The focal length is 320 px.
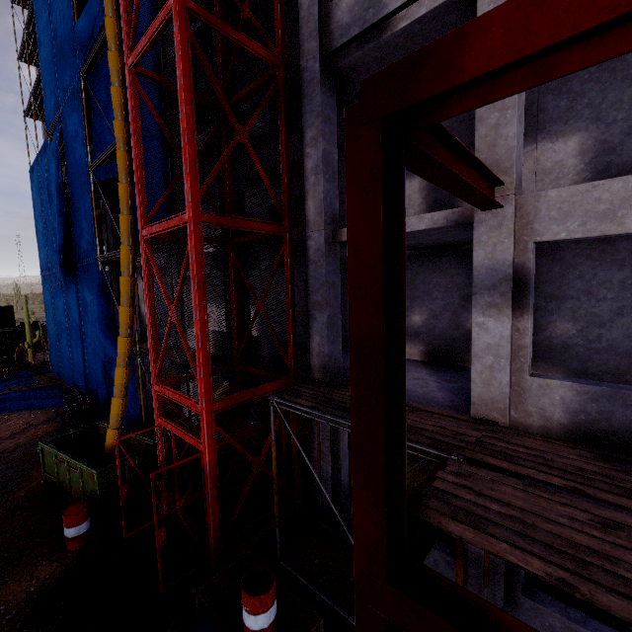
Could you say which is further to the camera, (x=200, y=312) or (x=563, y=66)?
(x=200, y=312)

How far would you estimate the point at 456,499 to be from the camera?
3.49 m

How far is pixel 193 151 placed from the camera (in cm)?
623

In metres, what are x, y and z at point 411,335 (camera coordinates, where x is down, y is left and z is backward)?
(0.66, -3.28, -10.89)

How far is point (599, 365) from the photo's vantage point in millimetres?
7684

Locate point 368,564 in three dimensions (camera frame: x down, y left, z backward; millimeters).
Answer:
(2154, -458, -2740)

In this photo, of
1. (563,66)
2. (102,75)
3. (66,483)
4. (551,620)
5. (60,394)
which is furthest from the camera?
(60,394)

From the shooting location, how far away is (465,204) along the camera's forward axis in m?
9.36

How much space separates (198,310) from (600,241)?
9328 mm

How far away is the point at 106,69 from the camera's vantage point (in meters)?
12.8

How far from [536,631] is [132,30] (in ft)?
38.6

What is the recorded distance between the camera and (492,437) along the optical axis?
485 cm

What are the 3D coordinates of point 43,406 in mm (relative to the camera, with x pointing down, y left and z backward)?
(5142, 15483, -17984)

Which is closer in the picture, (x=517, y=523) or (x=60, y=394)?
(x=517, y=523)

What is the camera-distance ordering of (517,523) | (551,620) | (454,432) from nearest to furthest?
(517,523) → (454,432) → (551,620)

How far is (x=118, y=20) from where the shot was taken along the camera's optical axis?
32.4 feet

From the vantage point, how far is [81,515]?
8.06m

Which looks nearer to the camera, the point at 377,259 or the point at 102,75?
the point at 377,259

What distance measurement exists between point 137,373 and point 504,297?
2548 cm

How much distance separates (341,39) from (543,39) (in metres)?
7.26

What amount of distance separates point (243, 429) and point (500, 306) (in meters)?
6.40

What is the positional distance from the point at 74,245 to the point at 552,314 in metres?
21.5

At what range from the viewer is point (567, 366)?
26.6 feet
